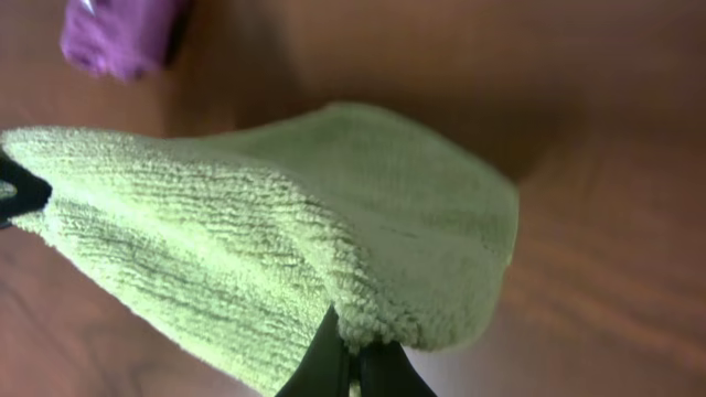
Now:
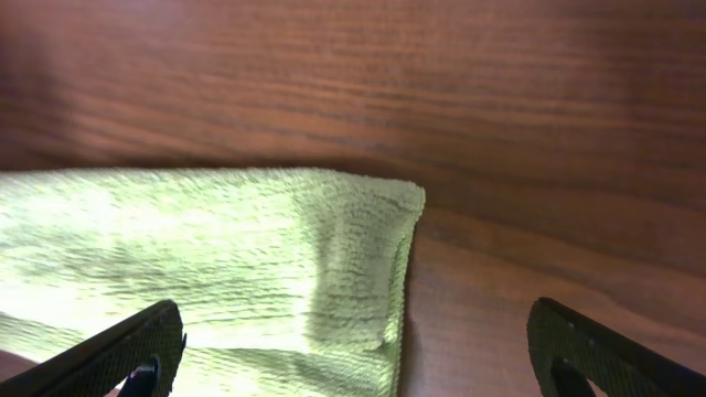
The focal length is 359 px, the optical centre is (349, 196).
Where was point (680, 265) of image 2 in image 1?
[588, 291]
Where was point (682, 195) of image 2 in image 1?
[599, 251]
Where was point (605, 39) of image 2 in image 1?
[575, 146]
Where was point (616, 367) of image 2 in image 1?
on the gripper
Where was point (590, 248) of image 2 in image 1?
[539, 273]
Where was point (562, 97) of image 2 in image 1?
[540, 179]
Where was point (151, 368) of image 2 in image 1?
on the gripper
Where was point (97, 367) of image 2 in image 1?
on the gripper
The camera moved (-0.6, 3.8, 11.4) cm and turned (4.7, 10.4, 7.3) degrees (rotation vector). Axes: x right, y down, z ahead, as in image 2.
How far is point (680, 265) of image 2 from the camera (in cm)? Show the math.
In image 1: (588, 291)
Lens distortion: small
With the camera's turn undone = (588, 291) rotated by (-4.7, -10.4, -7.3) degrees = (518, 287)
Shift in x = 518 - 680 = -162 px
Pixels from centre = 518 - 349 = 169 px
Depth = (focal length * move right - pixels from centre * move ahead) / shift = (359 * (-0.6) - 169 * 11.4) / (-162) = (-215.4 - 1926.6) / (-162) = -2142 / (-162) = 13.2 cm
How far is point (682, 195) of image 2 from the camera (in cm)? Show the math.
In image 1: (599, 251)
Lens distortion: small
With the camera's turn undone = (599, 251) rotated by (-4.7, -10.4, -7.3) degrees = (521, 249)
Shift in x = 521 - 682 = -161 px
Pixels from centre = 521 - 349 = 172 px
Depth = (focal length * move right - pixels from centre * move ahead) / shift = (359 * (-0.6) - 172 * 11.4) / (-161) = (-215.4 - 1960.8) / (-161) = -2176.2 / (-161) = 13.5 cm
